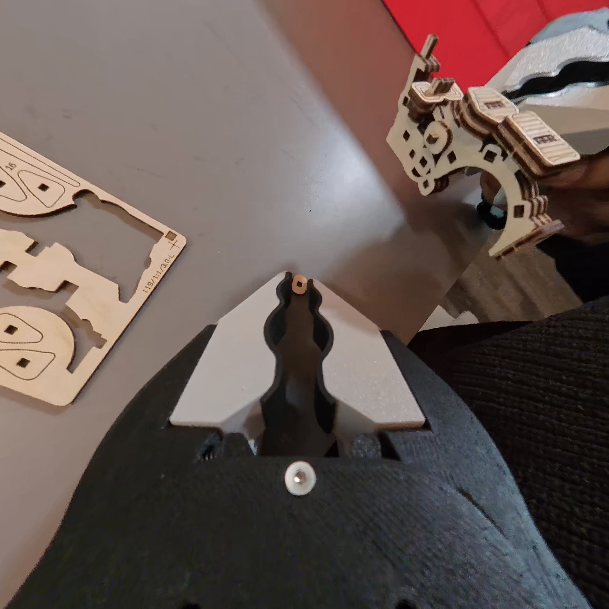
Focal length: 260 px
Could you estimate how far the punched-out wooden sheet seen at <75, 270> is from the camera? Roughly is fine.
11 cm or so.
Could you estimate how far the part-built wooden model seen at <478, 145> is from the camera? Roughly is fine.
9 cm or so.
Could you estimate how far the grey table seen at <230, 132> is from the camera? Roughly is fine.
16 cm or so.
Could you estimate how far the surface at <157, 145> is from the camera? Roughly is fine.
14 cm or so.
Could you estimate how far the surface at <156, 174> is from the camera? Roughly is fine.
14 cm or so.
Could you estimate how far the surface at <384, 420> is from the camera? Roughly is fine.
6 cm or so.
